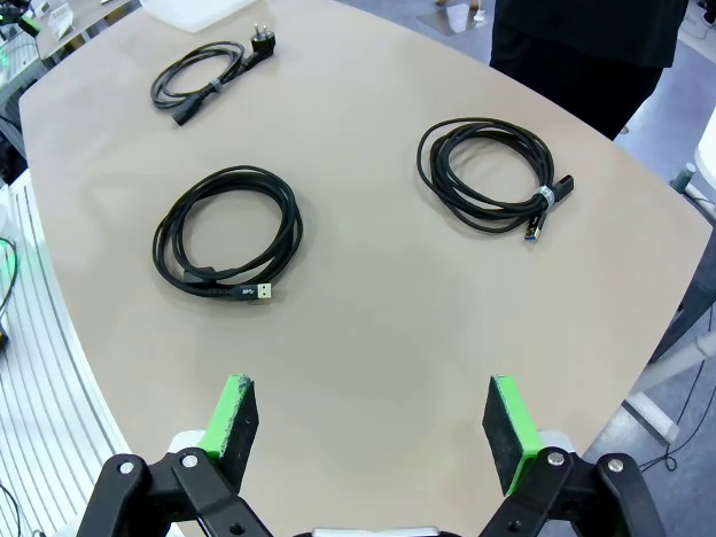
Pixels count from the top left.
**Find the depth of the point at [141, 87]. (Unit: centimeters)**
About 58.0 cm

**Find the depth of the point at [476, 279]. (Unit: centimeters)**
About 35.4 cm

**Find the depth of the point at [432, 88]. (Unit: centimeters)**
About 47.9 cm

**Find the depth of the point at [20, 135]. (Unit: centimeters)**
About 134.6 cm

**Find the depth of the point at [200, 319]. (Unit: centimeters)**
About 36.6 cm

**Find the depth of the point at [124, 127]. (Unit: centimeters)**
About 53.1 cm

